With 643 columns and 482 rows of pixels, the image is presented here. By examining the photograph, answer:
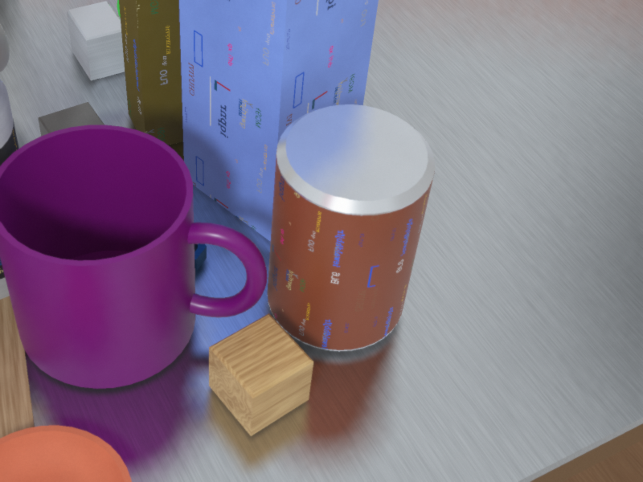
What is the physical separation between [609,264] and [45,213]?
0.317m

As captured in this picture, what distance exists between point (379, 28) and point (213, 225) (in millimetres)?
313

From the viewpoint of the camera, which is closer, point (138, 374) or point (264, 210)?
point (138, 374)

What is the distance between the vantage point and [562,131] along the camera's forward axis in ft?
2.097

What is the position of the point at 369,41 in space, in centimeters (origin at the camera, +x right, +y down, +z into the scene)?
(2.5, -10.6, 50.9)

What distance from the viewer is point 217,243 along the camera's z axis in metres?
0.441

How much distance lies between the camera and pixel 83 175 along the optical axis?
48.3 centimetres

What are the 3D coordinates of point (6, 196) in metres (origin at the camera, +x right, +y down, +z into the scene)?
(-0.146, -0.021, 0.446)

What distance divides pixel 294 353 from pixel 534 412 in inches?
5.06

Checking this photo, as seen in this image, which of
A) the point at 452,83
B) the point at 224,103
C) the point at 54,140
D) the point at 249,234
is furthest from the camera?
the point at 452,83

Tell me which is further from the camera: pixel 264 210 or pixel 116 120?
pixel 116 120

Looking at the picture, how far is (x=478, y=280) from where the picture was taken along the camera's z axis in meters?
0.543

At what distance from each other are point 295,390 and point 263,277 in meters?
0.057

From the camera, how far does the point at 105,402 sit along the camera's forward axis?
18.49 inches

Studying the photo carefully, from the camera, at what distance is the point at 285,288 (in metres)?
0.480

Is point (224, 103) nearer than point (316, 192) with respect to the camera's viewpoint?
No

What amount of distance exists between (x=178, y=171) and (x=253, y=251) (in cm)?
5.3

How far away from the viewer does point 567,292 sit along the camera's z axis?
1.781 ft

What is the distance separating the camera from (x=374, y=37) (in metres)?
0.693

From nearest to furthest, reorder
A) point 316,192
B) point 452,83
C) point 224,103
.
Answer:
1. point 316,192
2. point 224,103
3. point 452,83

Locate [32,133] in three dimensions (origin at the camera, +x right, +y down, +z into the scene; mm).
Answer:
(-179, -66, 595)

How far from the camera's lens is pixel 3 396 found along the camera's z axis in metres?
0.464

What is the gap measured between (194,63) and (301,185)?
0.120m
